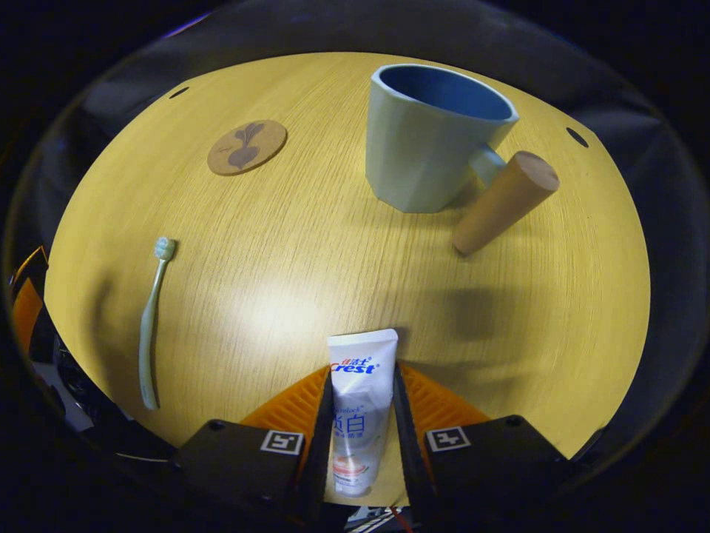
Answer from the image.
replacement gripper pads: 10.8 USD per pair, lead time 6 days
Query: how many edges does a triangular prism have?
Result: nine edges
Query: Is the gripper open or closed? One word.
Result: Closed
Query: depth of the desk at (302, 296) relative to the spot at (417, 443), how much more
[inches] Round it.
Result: Roughly 3 inches.
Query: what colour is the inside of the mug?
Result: dark blue
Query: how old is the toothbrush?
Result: can't tell from the photo
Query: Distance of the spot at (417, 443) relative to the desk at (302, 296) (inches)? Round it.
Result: Roughly 4 inches.
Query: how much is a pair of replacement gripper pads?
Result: A pair costs 10.8 USD.
